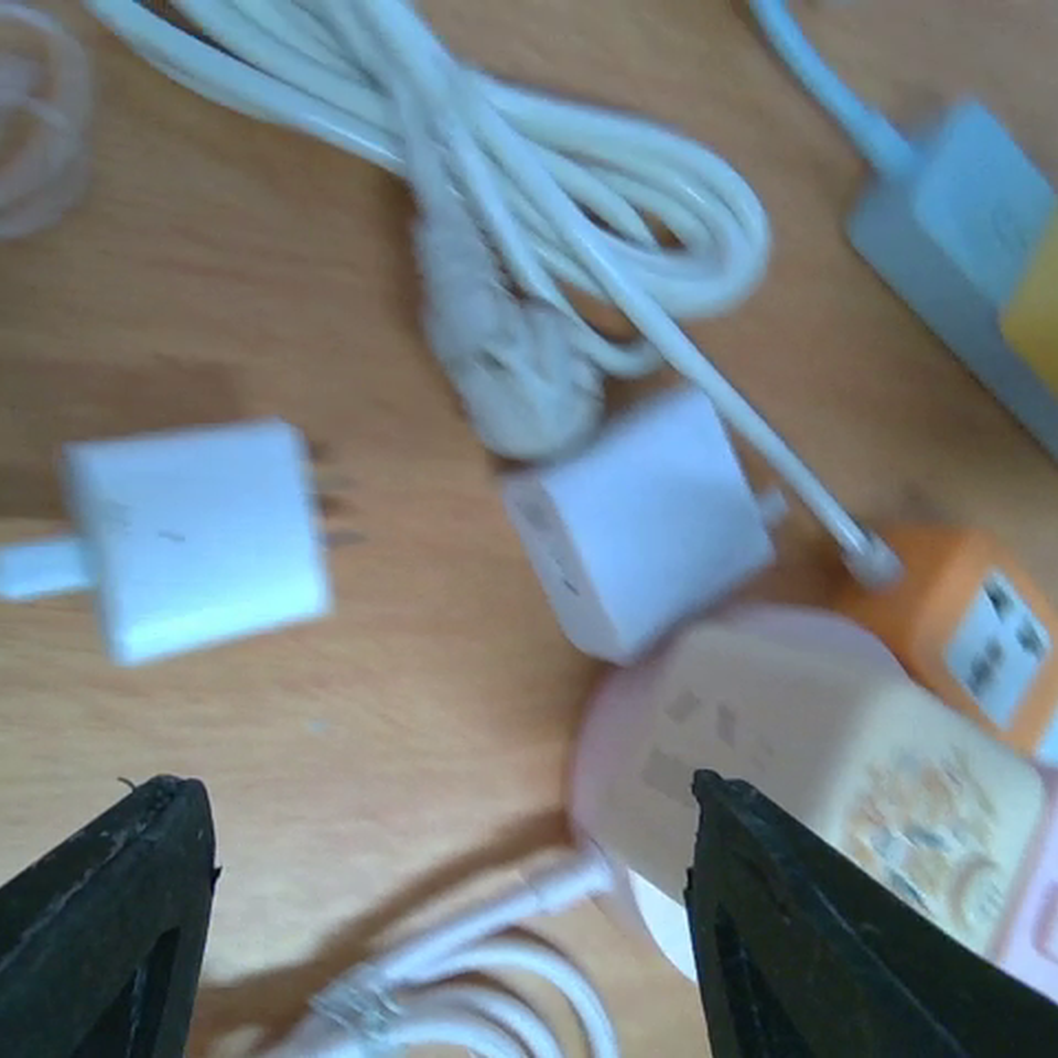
Between the cream cube socket and the white cube adapter, the one that comes first in depth is the cream cube socket.
The span of the white charger plug from edge to edge is four centimetres.
The camera sees the white charger plug at a depth of sixteen centimetres.
